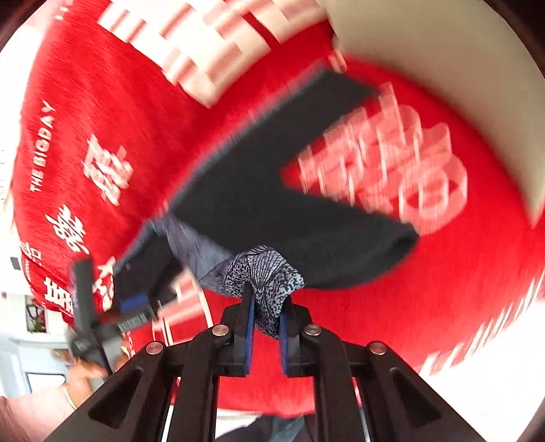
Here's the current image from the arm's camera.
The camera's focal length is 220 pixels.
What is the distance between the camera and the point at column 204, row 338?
70 mm.
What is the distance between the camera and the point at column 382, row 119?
218 mm.
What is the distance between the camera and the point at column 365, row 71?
239 mm.
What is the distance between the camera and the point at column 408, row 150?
197 mm.
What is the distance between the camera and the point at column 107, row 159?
347 mm.
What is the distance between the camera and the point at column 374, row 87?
229 mm.
